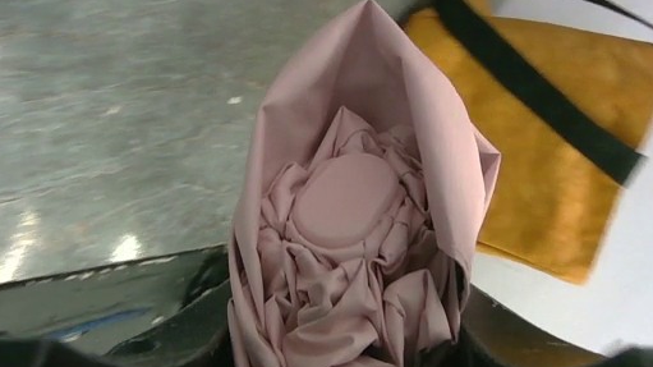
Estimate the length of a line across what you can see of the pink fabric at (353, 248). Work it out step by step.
Physical size: about 4.2 cm
Opposite edges: (234, 220), (467, 275)
Size in pixels = sqrt((467 - 234)^2 + (275 - 220)^2) = 239 px
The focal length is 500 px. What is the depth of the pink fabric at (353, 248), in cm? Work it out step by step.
Depth = focal length * physical size / size in pixels = 500 * 4.2 / 239 = 8.8 cm
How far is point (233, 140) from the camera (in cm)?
38.9
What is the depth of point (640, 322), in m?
0.727
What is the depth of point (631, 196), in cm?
73.1
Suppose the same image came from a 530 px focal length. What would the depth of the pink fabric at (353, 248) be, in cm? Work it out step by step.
Depth = focal length * physical size / size in pixels = 530 * 4.2 / 239 = 9.3 cm
